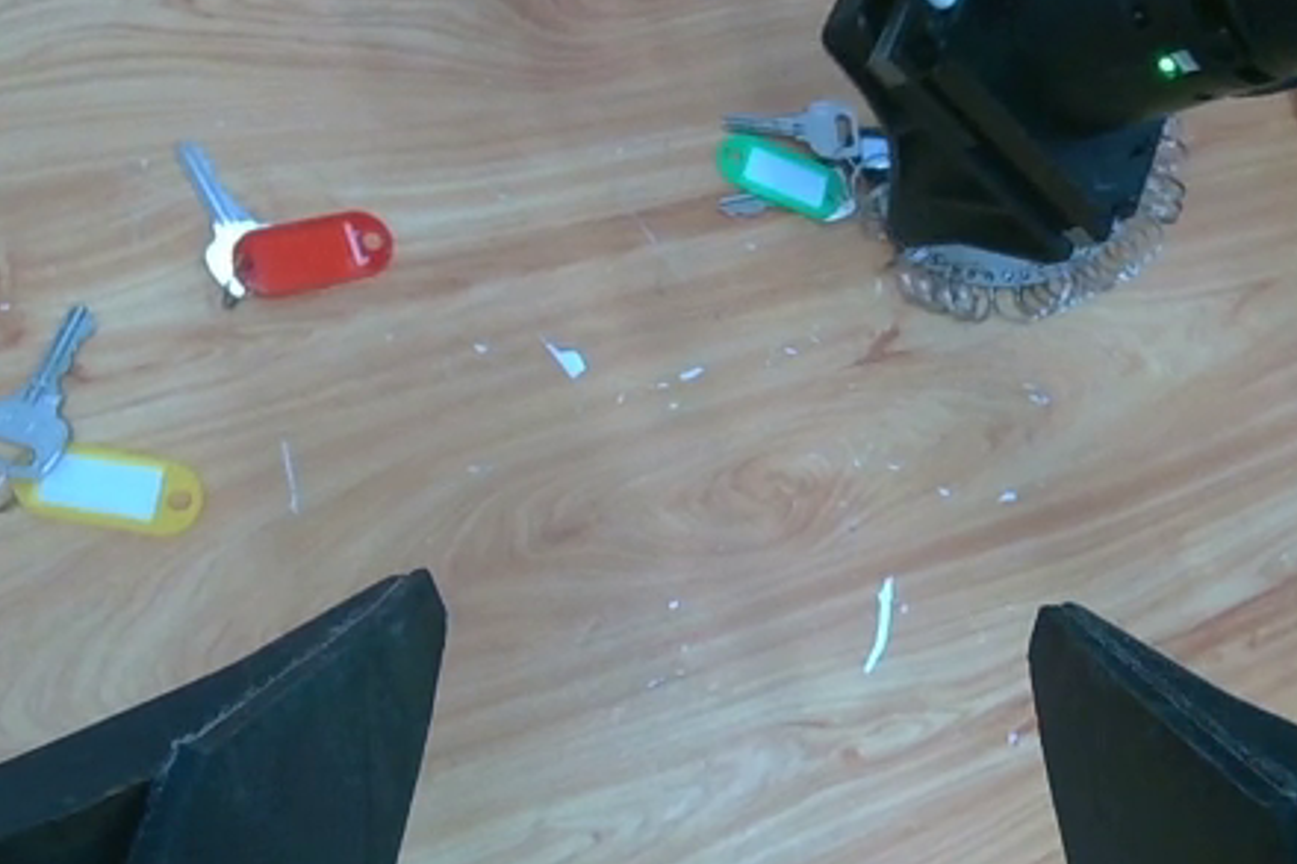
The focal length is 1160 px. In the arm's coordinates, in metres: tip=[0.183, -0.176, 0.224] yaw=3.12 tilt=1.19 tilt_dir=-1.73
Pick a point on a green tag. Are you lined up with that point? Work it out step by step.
Green tag: pixel (797, 184)
Where the gripper would land if lowered straight down: (502, 731)
Error right in the image ≈ 0.089 m
Error up in the image ≈ 0.198 m
Image right, in the arm's axes = (cos(yaw), sin(yaw)) = (cos(3.12), sin(3.12)) = (-1.000, 0.022)
Image up, in the arm's axes = (-sin(yaw), cos(yaw)) = (-0.022, -1.000)
Move = error right × image right + error up × image up = 0.089 × (-1.000, 0.022) + 0.198 × (-0.022, -1.000) = (-0.093, -0.196) m
Target = tip + move = (0.183, -0.176) + (-0.093, -0.196) = (0.090, -0.372) m
Distance to move = √((-0.093)² + (-0.196)²) = 0.217 m
Lined up (within 0.02 m)? 0.217 ≥ 0.02, so no
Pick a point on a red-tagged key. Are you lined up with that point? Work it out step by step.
Red-tagged key: pixel (299, 258)
Where the gripper would land if lowered straight down: (502, 731)
Error right in the image ≈ -0.075 m
Error up in the image ≈ 0.137 m
Image right, in the arm's axes = (cos(yaw), sin(yaw)) = (cos(3.12), sin(3.12)) = (-1.000, 0.022)
Image up, in the arm's axes = (-sin(yaw), cos(yaw)) = (-0.022, -1.000)
Move = error right × image right + error up × image up = -0.075 × (-1.000, 0.022) + 0.137 × (-0.022, -1.000) = (0.072, -0.139) m
Target = tip + move = (0.183, -0.176) + (0.072, -0.139) = (0.255, -0.315) m
Distance to move = √(0.072² + (-0.139)²) = 0.157 m
Lined up (within 0.02 m)? 0.157 ≥ 0.02, so no
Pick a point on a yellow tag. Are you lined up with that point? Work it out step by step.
Yellow tag: pixel (98, 488)
Where the gripper would land if lowered straight down: (502, 731)
Error right in the image ≈ -0.119 m
Error up in the image ≈ 0.060 m
Image right, in the arm's axes = (cos(yaw), sin(yaw)) = (cos(3.12), sin(3.12)) = (-1.000, 0.022)
Image up, in the arm's axes = (-sin(yaw), cos(yaw)) = (-0.022, -1.000)
Move = error right × image right + error up × image up = -0.119 × (-1.000, 0.022) + 0.060 × (-0.022, -1.000) = (0.118, -0.063) m
Target = tip + move = (0.183, -0.176) + (0.118, -0.063) = (0.301, -0.239) m
Distance to move = √(0.118² + (-0.063)²) = 0.134 m
Lined up (within 0.02 m)? 0.134 ≥ 0.02, so no
